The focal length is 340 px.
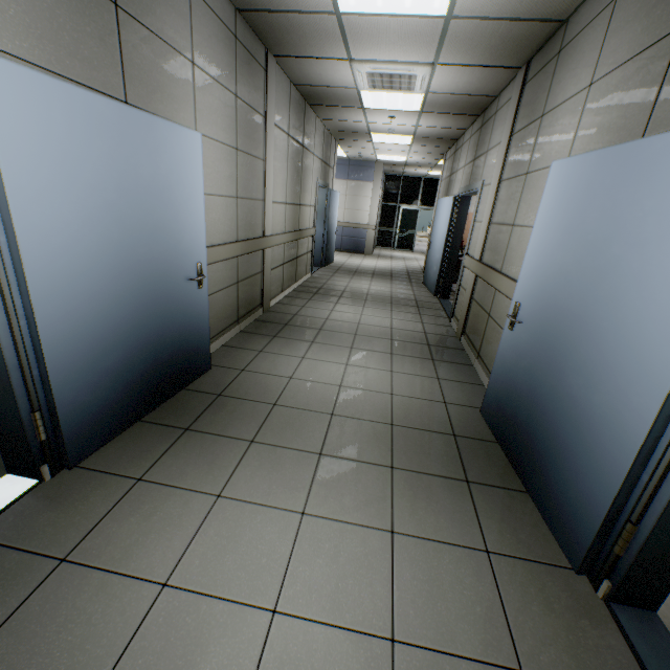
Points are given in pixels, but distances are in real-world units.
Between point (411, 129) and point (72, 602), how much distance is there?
8227 mm

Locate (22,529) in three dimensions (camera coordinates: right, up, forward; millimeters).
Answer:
(-1538, -956, 1648)

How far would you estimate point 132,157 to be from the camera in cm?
202

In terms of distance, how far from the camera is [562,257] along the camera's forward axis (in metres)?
2.06

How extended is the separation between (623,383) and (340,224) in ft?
40.3

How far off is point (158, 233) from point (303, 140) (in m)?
4.70

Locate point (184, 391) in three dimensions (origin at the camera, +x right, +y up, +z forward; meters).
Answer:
(-1.31, -0.49, 2.93)

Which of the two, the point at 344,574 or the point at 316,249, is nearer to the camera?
the point at 344,574

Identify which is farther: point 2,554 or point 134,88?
point 134,88

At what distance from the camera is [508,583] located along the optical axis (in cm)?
162

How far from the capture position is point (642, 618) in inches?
59.3

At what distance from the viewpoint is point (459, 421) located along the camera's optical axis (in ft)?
9.49

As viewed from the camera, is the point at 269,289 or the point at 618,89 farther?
the point at 269,289

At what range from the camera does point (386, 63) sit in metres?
3.98

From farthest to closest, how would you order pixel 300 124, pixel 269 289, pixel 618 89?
pixel 300 124, pixel 269 289, pixel 618 89

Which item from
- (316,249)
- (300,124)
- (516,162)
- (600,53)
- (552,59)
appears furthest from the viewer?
(316,249)

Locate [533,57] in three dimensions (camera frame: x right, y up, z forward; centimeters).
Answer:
(211, 295, 356)

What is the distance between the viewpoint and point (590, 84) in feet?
7.76

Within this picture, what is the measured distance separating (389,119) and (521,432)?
250 inches

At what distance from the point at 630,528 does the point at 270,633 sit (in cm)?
159

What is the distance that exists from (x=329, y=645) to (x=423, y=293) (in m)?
6.90

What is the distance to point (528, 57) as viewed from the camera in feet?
11.6

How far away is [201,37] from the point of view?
2762 mm
